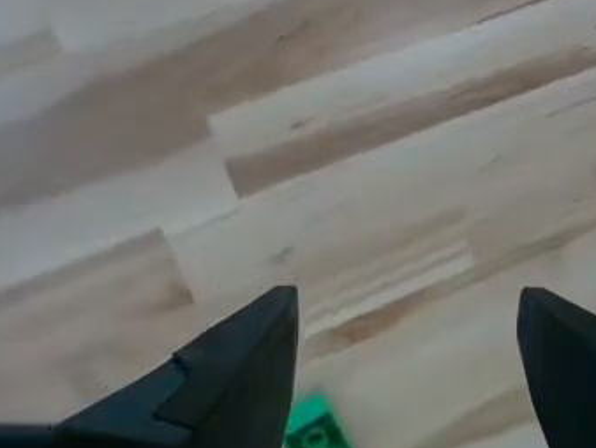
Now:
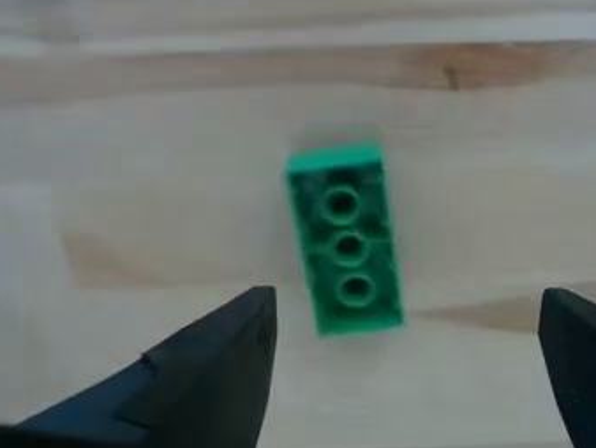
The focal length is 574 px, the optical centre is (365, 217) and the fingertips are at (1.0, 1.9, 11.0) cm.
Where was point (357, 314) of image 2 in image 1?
out of view
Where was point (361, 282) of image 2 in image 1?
out of view
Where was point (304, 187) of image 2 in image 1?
[290, 438]
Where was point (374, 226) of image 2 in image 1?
[336, 440]
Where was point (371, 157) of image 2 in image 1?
[324, 409]
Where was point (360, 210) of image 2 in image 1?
[325, 438]
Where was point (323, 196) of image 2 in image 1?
[305, 438]
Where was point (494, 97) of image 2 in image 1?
[380, 338]
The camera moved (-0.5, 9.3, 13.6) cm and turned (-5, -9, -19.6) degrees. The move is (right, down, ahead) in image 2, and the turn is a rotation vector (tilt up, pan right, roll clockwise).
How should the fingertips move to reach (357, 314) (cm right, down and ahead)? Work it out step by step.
In image 1: out of view, so can't triangulate
Depth by eye ≈ 21.4 cm
Right of the camera = (x - centre x) * depth / focal length = (357 - 365) * 21.4 / 574 = -0.3 cm
Down from the camera = (y - centre y) * depth / focal length = (314 - 217) * 21.4 / 574 = 3.6 cm
From the fingertips = (right, down, depth) - fingertips = (-0.3, 3.6, 21.4) - (1.0, 1.9, 11.0) = (-1.3, 1.7, 10.4) cm
Between the fingers? no
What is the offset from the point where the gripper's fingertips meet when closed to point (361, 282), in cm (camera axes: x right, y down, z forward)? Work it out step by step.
In image 1: out of view, so can't triangulate
Depth by eye ≈ 21.1 cm
Right of the camera = (x - centre x) * depth / focal length = (361 - 365) * 21.1 / 574 = -0.1 cm
Down from the camera = (y - centre y) * depth / focal length = (282 - 217) * 21.1 / 574 = 2.4 cm
From the fingertips = (right, down, depth) - fingertips = (-0.1, 2.4, 21.1) - (1.0, 1.9, 11.0) = (-1.1, 0.5, 10.1) cm
Between the fingers? no
